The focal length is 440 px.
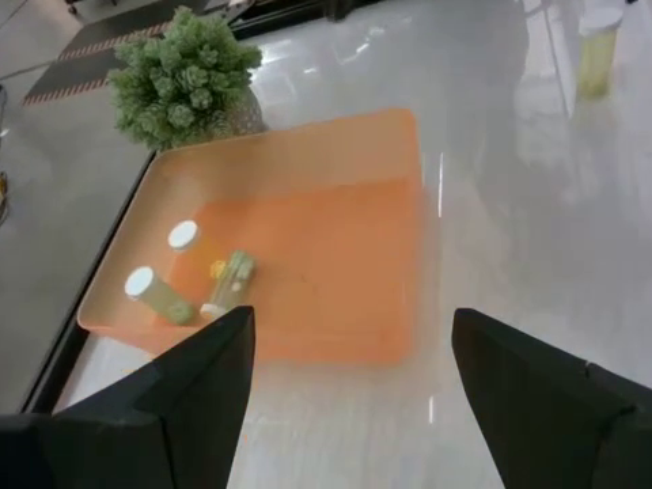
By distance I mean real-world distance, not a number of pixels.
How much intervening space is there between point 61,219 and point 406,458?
2344 millimetres

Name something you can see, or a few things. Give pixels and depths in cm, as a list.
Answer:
- orange tray (326, 258): 36.0 cm

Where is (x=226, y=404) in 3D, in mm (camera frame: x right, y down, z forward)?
(-19, 30, 81)

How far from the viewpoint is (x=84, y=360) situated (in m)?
0.39

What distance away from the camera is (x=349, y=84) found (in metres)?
0.49

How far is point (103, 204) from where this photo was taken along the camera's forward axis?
6.815 feet

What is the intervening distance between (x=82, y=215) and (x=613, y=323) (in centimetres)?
227.7

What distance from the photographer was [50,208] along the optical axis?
2.24 metres

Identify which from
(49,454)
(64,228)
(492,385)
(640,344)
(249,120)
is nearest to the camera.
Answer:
(49,454)

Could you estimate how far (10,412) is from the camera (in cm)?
35.4

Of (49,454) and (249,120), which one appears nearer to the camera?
(49,454)

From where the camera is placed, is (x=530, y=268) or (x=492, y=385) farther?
(x=530, y=268)

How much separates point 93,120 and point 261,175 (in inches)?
107.33

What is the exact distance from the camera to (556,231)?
0.31m

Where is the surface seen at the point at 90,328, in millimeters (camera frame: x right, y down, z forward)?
(-174, 62, 319)

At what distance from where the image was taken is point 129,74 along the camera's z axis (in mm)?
398

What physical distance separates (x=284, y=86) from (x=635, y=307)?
1.399 feet

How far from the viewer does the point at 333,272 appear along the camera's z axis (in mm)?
350
